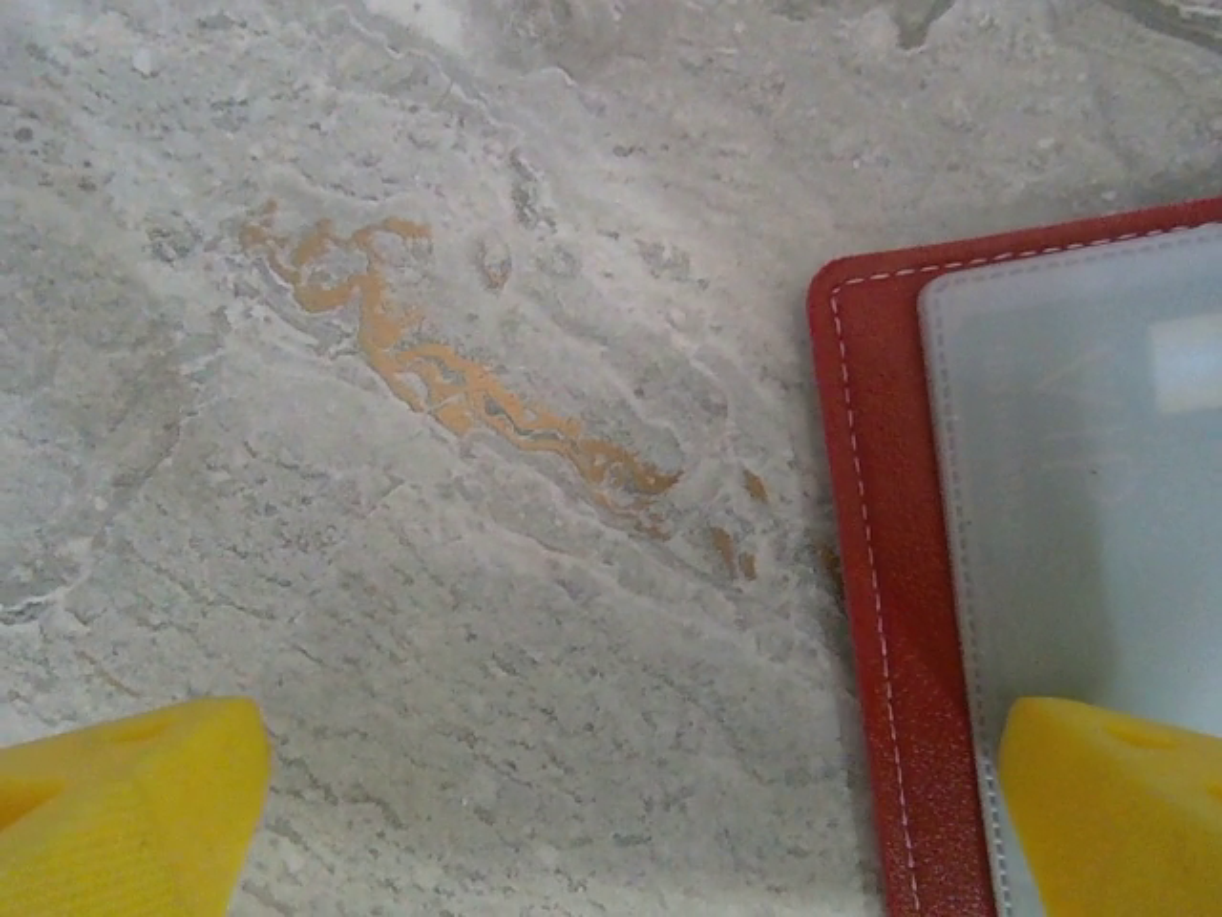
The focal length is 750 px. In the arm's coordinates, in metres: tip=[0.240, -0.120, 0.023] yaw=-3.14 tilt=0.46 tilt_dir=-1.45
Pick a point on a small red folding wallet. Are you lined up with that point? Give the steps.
Small red folding wallet: at (863, 297)
Going straight down, the gripper lands at: (635, 711)
Gap right in the image: about 0.030 m
Gap up in the image: about 0.057 m
Image right, in the arm's axes = (cos(yaw), sin(yaw)) = (cos(-3.14), sin(-3.14)) = (-1.000, -0.002)
Image up, in the arm's axes = (-sin(yaw), cos(yaw)) = (0.002, -1.000)
Move = gap right * image right + gap up * image up = 0.030 * (-1.000, -0.002) + 0.057 * (0.002, -1.000) = (-0.030, -0.057) m
Target = tip + move = (0.240, -0.120) + (-0.030, -0.057) = (0.210, -0.177) m
Length of the move = sqrt((-0.030)^2 + (-0.057)^2) = 0.064 m
Lined up (within 0.02 m)? 0.064 >= 0.02, so no
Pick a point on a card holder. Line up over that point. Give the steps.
Card holder: at (1075, 362)
Going straight down, the gripper lands at: (635, 711)
Gap right in the image: about 0.056 m
Gap up in the image: about 0.048 m
Image right, in the arm's axes = (cos(yaw), sin(yaw)) = (cos(-3.14), sin(-3.14)) = (-1.000, -0.002)
Image up, in the arm's axes = (-sin(yaw), cos(yaw)) = (0.002, -1.000)
Move = gap right * image right + gap up * image up = 0.056 * (-1.000, -0.002) + 0.048 * (0.002, -1.000) = (-0.056, -0.048) m
Target = tip + move = (0.240, -0.120) + (-0.056, -0.048) = (0.184, -0.168) m
Length of the move = sqrt((-0.056)^2 + (-0.048)^2) = 0.074 m
Lined up before the move (within 0.02 m)? 0.074 >= 0.02, so no
